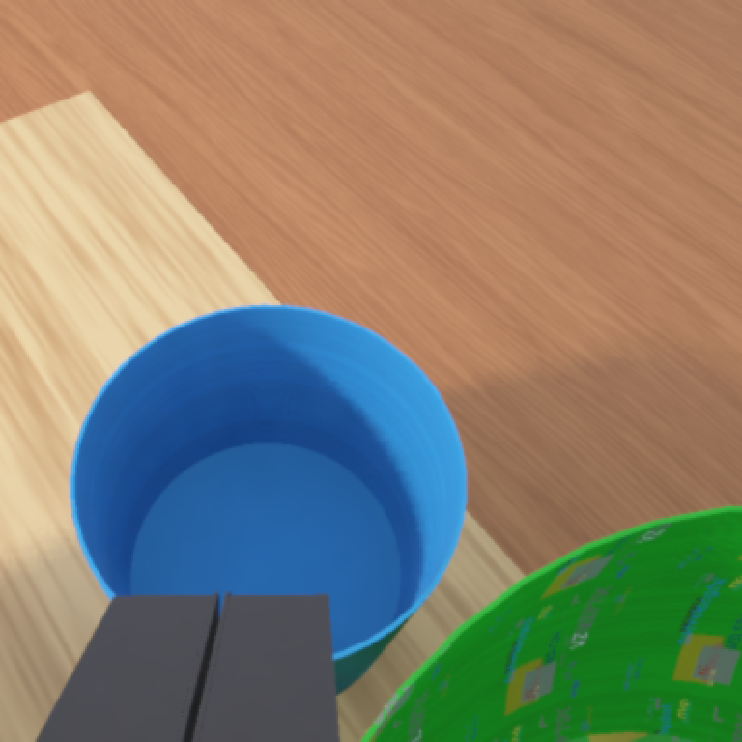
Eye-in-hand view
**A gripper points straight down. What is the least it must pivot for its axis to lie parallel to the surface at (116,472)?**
About 1°

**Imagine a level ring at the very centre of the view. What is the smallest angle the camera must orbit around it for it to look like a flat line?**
About 56°

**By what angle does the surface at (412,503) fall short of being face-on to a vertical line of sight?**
About 89°

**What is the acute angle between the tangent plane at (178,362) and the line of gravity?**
About 0°

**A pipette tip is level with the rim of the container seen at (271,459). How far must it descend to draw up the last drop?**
About 3in

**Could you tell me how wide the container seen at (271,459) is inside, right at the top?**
About 4in

